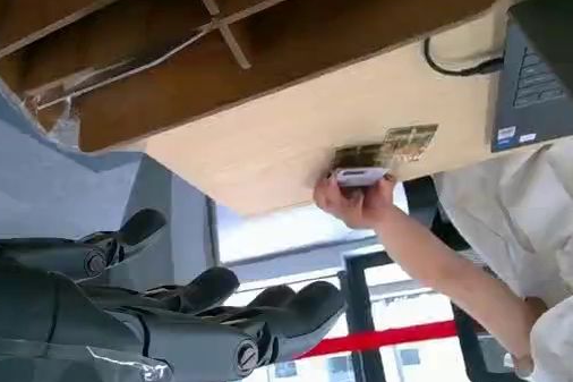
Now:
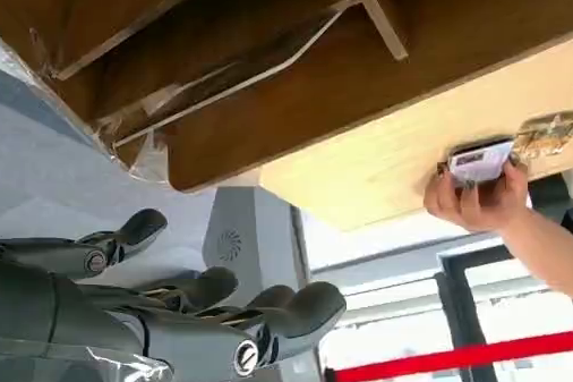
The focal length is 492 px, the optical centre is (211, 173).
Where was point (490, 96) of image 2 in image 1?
[359, 107]
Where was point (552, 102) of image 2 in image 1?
[407, 117]
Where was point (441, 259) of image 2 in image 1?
[344, 258]
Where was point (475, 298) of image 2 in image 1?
[371, 296]
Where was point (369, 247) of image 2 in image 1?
[280, 244]
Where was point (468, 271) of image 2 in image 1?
[367, 271]
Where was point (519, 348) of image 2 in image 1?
[400, 335]
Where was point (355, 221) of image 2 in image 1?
[253, 209]
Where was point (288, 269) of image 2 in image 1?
[199, 260]
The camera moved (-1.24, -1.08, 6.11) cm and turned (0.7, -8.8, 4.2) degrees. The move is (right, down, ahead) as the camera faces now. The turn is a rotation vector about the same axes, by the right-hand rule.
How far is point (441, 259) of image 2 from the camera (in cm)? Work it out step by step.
In image 1: (344, 258)
Lens distortion: small
Corrected for the turn = (344, 258) rotated by (-0.7, 8.8, -4.2) degrees = (436, 256)
Disparity in x = 436 − 441 = -5 px, too small to triangulate
Depth ≈ 331.8 cm
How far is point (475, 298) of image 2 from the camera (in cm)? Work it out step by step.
In image 1: (371, 296)
Lens distortion: small
Corrected for the turn = (371, 296) rotated by (-0.7, 8.8, -4.2) degrees = (470, 295)
Disparity in x = 470 − 475 = -5 px, too small to triangulate
Depth ≈ 350.6 cm
